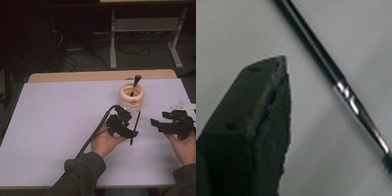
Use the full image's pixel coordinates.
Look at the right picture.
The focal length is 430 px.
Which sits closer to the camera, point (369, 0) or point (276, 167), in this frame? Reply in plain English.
Should be point (276, 167).

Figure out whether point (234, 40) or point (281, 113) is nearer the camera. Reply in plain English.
Point (281, 113) is in front.

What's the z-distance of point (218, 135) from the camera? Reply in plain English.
Around 7.3 cm.

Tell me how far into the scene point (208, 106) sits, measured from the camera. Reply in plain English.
The camera is 15.8 cm from point (208, 106).

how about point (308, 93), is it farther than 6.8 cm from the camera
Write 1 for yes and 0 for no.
1

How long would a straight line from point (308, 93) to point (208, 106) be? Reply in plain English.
About 3.5 cm.

